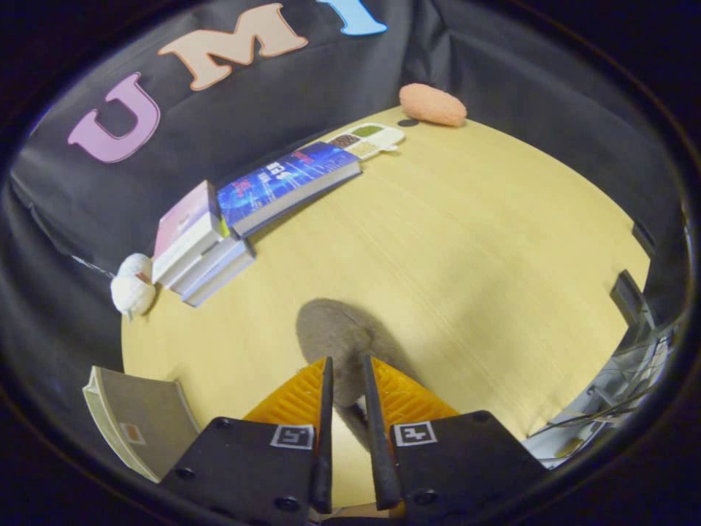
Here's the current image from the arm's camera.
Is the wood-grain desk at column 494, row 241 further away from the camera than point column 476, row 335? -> Yes.
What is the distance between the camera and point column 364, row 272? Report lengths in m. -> 0.329 m from the camera.
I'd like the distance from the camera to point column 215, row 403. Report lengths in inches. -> It's roughly 11.1 in from the lens.
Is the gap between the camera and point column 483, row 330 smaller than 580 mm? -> Yes.
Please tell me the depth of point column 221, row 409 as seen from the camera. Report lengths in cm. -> About 27.4 cm.
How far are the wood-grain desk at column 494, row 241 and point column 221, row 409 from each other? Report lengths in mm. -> Approximately 509 mm.
